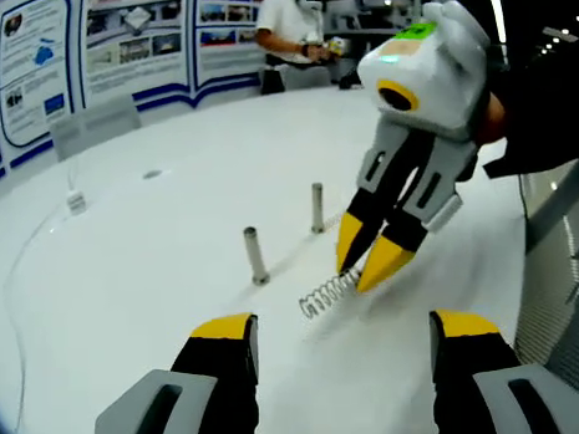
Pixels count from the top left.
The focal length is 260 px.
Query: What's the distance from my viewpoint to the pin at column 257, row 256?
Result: I'd say 0.223 m.
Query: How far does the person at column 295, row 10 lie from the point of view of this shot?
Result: That's 1.191 m.
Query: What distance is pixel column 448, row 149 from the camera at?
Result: About 0.144 m from the camera.
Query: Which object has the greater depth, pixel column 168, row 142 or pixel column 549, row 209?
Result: That would be pixel column 168, row 142.
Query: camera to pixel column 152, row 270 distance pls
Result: 0.262 m from the camera.
